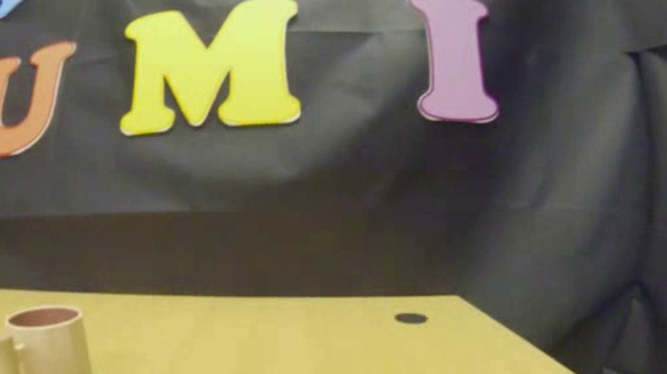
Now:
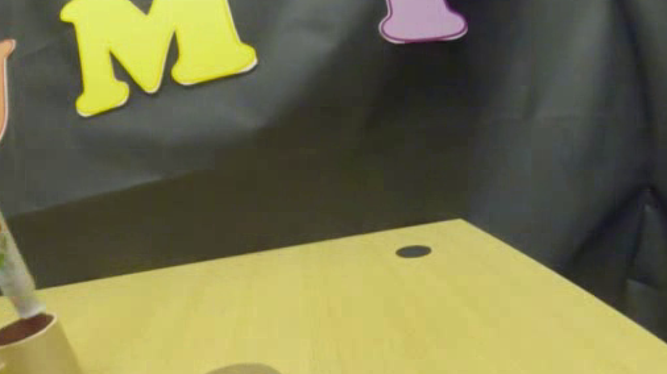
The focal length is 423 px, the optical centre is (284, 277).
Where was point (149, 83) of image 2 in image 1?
[195, 116]
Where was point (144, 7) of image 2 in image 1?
[206, 40]
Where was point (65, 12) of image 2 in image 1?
[130, 28]
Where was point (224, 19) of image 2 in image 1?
[278, 67]
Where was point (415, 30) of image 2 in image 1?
[450, 110]
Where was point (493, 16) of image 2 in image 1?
[524, 103]
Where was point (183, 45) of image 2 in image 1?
[235, 85]
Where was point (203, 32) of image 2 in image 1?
[256, 76]
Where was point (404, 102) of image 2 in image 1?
[426, 176]
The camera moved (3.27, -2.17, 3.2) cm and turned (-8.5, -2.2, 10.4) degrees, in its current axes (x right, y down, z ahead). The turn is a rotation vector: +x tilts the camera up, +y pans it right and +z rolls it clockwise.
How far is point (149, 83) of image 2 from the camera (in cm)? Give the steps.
Same point in image 1: (195, 116)
Lens distortion: too large to triangulate
Estimated depth ≈ 63.0 cm
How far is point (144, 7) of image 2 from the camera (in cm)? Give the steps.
Same point in image 1: (206, 40)
Lens distortion: too large to triangulate
Estimated depth ≈ 58.2 cm
